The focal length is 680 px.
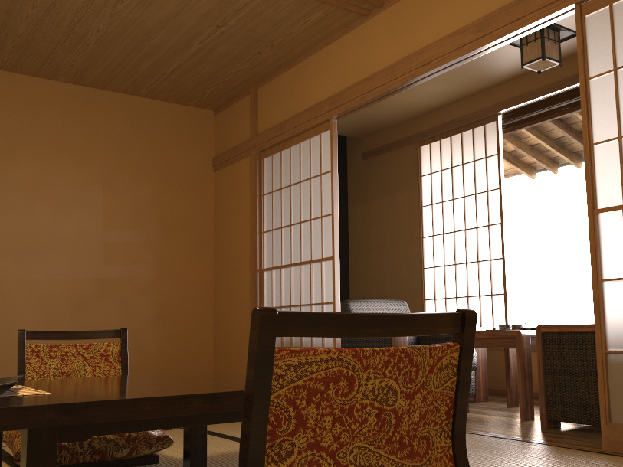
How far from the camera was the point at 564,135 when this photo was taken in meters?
6.49

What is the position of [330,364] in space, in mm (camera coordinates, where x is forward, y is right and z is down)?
(1110, 32, 215)

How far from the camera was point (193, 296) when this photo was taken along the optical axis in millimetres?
5804

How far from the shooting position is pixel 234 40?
470 cm

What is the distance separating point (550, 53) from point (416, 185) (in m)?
2.43

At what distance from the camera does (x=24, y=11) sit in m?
4.29

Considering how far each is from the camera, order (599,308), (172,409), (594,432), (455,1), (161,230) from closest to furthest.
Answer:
1. (172,409)
2. (599,308)
3. (594,432)
4. (455,1)
5. (161,230)

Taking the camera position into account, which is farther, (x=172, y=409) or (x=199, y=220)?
(x=199, y=220)

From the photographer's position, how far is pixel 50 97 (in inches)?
212

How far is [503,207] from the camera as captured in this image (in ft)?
17.8

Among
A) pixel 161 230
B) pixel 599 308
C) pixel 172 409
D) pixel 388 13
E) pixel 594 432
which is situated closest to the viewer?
pixel 172 409

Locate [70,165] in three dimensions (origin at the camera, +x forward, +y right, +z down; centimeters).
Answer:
(539, -187, -53)

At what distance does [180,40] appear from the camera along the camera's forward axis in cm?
470

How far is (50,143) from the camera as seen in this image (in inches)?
210

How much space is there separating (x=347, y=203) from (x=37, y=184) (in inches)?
124

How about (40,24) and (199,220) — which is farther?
(199,220)

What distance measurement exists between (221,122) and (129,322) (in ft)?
6.18

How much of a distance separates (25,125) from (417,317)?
4.78 meters

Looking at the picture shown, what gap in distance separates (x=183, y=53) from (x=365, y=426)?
13.8 feet

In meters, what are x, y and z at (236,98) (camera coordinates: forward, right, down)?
(5.78, -0.63, -1.14)

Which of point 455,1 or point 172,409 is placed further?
point 455,1

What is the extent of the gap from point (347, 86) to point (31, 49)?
223 centimetres

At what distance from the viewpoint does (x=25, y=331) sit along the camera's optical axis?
3082mm
